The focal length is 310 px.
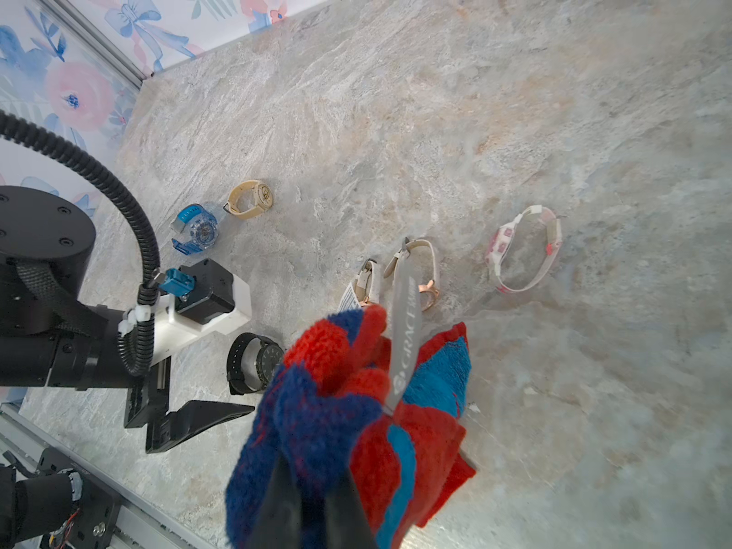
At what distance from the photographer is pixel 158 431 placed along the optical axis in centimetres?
22.9

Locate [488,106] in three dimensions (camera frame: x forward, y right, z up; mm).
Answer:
(345, 124, 164)

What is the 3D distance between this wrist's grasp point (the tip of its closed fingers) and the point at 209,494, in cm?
32.0

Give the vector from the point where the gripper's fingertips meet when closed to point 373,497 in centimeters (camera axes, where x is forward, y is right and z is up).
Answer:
(-1.5, 1.5, -0.2)

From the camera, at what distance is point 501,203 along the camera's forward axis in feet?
1.020

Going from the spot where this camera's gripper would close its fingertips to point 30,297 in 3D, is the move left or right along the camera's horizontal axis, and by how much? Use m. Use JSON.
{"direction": "left", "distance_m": 0.172}

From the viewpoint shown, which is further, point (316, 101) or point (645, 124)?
point (316, 101)

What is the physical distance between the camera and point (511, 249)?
29.6cm

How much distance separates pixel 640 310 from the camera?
0.256 meters

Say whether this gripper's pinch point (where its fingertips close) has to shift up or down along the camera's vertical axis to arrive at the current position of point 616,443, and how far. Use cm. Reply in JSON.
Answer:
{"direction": "down", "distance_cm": 5.7}

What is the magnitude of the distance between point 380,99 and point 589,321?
316 mm

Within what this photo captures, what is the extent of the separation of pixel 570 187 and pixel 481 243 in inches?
3.23

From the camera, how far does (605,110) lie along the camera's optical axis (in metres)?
0.307

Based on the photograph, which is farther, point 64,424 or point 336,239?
point 64,424

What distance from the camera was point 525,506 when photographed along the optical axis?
0.790 ft

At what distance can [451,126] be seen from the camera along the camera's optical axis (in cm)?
35.3

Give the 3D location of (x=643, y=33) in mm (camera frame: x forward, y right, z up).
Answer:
(316, 243, 200)

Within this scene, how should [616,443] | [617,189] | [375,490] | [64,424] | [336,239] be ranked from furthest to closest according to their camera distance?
[64,424] → [336,239] → [617,189] → [616,443] → [375,490]

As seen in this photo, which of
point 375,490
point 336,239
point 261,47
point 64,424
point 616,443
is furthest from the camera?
point 261,47

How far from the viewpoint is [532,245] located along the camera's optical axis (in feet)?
0.957

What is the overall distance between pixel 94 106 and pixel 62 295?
0.748 metres

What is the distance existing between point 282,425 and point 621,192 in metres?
0.322

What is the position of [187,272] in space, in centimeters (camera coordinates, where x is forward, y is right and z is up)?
(20.8, -13.0, 0.1)

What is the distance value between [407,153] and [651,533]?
338 mm

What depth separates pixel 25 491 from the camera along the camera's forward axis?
31.3 centimetres

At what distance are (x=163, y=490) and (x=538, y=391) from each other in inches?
16.00

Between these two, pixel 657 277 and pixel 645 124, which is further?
pixel 645 124
